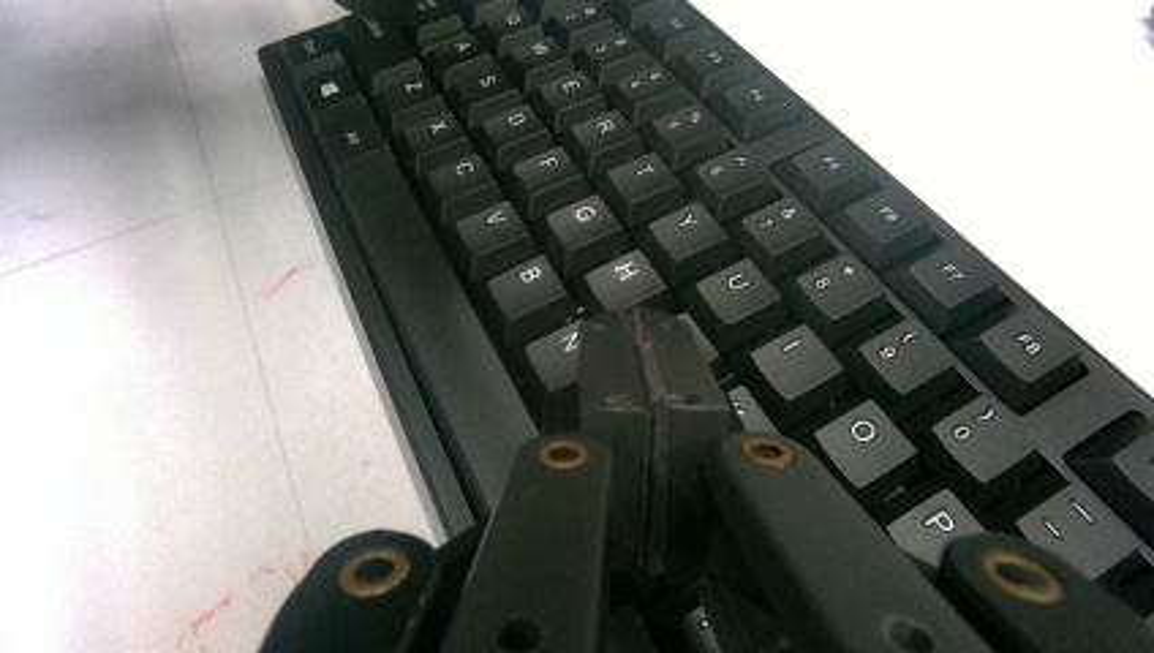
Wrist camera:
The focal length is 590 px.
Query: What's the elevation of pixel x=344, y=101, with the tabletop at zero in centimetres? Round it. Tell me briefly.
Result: Relative to the tabletop, the height of pixel x=344, y=101 is 2 cm.
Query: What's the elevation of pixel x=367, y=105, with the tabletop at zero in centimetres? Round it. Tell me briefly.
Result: Pixel x=367, y=105 is 2 cm above the tabletop.
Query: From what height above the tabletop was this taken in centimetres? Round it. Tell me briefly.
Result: The camera is 12 cm above the tabletop.
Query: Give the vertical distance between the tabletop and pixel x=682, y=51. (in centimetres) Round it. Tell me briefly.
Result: Measured up from the tabletop, pixel x=682, y=51 is at 2 cm.
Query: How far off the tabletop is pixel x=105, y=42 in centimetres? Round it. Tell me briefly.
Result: Relative to the tabletop, the height of pixel x=105, y=42 is 0 cm.
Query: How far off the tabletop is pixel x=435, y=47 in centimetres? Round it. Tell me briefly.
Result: Pixel x=435, y=47 is 2 cm above the tabletop.
